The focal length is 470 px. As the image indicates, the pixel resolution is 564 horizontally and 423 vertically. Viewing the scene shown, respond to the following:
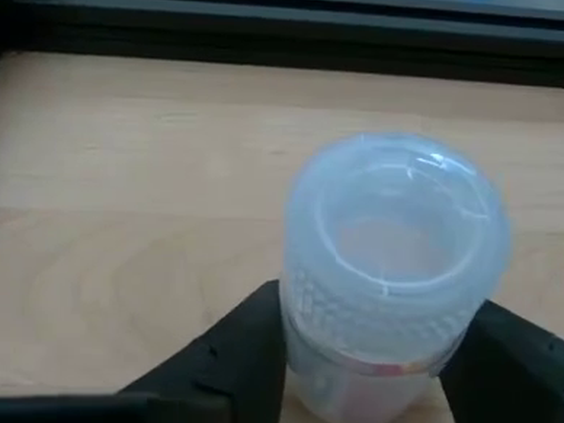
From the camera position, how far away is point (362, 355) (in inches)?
2.94

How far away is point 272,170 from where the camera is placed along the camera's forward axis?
0.148 m

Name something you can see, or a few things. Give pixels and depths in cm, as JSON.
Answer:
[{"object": "small white vial", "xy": [393, 274], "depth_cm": 7.2}]

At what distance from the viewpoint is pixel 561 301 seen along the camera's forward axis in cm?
12.5

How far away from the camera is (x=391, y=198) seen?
7.7cm

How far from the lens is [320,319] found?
75 millimetres

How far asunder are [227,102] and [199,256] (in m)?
0.060

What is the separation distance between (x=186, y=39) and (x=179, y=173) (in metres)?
0.054

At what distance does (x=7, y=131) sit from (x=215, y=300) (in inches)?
3.52

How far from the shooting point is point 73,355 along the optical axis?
0.115m

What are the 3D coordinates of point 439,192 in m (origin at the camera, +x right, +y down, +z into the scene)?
(0.025, -0.003, 0.074)

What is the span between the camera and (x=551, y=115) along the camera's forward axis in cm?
16.5

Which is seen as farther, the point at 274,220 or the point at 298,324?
the point at 274,220

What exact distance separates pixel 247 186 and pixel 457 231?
0.082 m

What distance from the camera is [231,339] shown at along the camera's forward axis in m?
0.075

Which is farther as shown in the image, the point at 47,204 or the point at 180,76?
the point at 180,76

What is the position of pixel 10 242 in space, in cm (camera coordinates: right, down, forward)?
(-7.3, 0.8, 13.2)

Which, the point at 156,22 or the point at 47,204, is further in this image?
the point at 156,22
